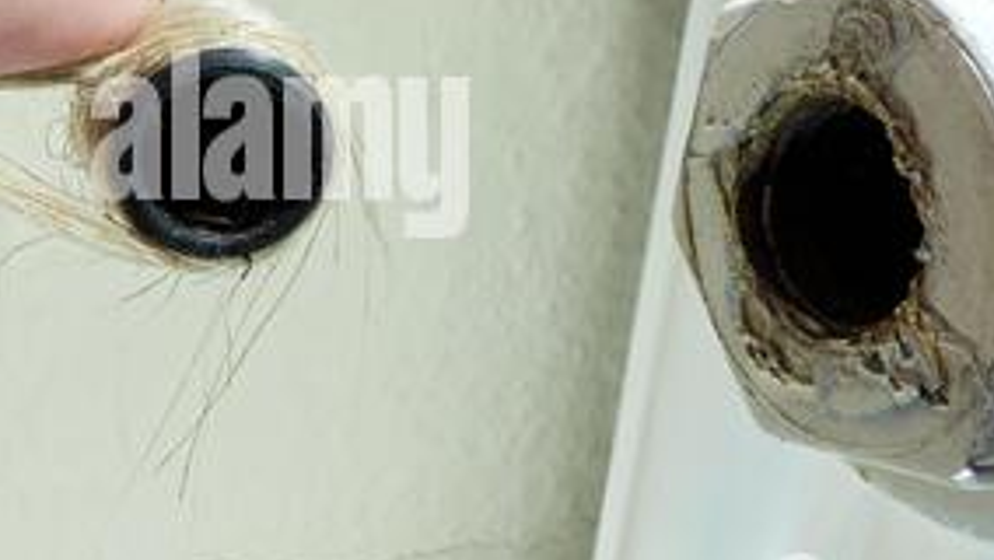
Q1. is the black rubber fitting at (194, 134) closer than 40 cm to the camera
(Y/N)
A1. Y.

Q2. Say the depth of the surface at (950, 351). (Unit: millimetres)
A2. 206 mm.

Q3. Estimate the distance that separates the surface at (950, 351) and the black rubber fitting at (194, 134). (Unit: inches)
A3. 3 in.

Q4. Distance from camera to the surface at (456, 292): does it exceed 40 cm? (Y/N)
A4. N.

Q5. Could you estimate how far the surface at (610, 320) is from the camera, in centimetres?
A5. 33 cm.

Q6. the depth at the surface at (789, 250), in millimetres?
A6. 225 mm.

